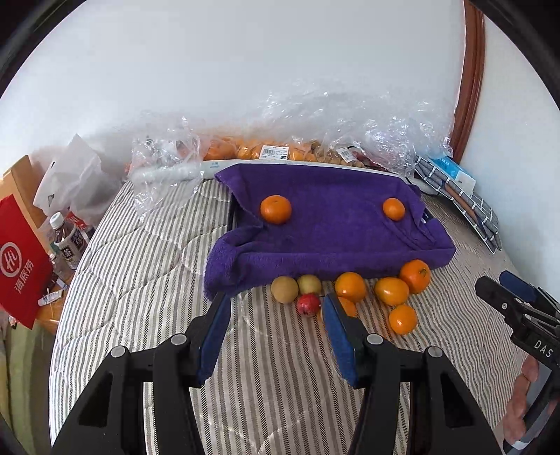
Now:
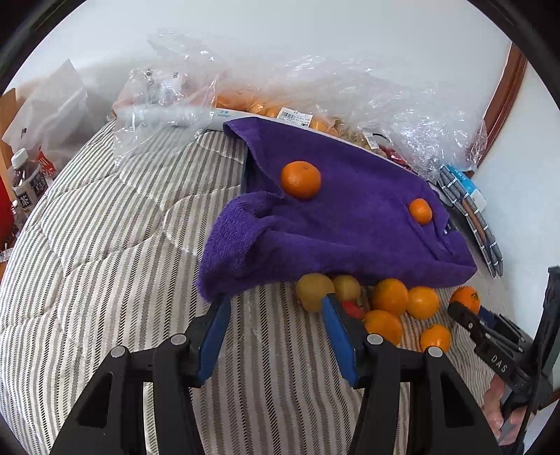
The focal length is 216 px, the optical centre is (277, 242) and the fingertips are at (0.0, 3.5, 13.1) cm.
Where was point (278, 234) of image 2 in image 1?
[250, 255]
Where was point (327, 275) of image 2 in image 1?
[293, 278]
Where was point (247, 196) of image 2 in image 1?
[230, 233]
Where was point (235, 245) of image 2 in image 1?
[222, 266]
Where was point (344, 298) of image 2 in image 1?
[307, 292]
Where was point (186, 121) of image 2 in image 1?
[186, 178]
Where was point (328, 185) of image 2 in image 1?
[302, 207]
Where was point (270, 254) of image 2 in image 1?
[249, 268]
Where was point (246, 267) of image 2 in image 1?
[233, 279]
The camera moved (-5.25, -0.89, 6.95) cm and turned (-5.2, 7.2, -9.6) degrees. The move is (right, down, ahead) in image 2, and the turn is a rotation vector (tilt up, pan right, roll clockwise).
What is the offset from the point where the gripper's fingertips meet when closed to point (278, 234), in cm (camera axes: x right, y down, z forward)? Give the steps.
Same point in image 1: (250, 255)
Lens distortion: small
Corrected for the turn = (250, 255) rotated by (5.2, -7.2, 9.6) degrees = (222, 228)
Parallax in x = 222 − 278 = -56 px
Pixels from centre = 222 − 277 = -55 px
Depth = (focal length × move right − pixels from centre × move ahead) ÷ parallax = (216 × (-5.25) − (-55) × 6.95) ÷ (-56) = (-1134 − (-382.25)) ÷ (-56) = -751.75 ÷ (-56) = 13.4 cm
Right of the camera = (x − centre x) × depth ÷ focal length = (278 − 277) × 13.4 ÷ 216 = 0.1 cm
Down from the camera = (y − centre y) × depth ÷ focal length = (234 − 242) × 13.4 ÷ 216 = -0.5 cm
Offset = (right, down, depth) − fingertips = (0.1, -0.5, 13.4) − (0.0, 3.5, 13.1) = (0.1, -4.0, 0.3) cm
Would the fingertips close on that exact spot? no
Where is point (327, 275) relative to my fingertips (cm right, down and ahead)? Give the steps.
Same point in image 1: (293, 278)
Lens distortion: small
Corrected for the turn = (293, 278) rotated by (5.2, -7.2, 9.6) degrees = (261, 258)
Parallax in x = 261 − 327 = -66 px
Pixels from centre = 261 − 277 = -16 px
Depth = (focal length × move right − pixels from centre × move ahead) ÷ parallax = (216 × (-5.25) − (-16) × 6.95) ÷ (-66) = (-1134 − (-111.2)) ÷ (-66) = -1022.8 ÷ (-66) = 15.5 cm
Right of the camera ≈ 3.7 cm
Down from the camera ≈ 2.5 cm
Offset = (right, down, depth) − fingertips = (3.7, 2.5, 15.5) − (0.0, 3.5, 13.1) = (3.7, -1.0, 2.4) cm
Would the fingertips close on that exact spot? no
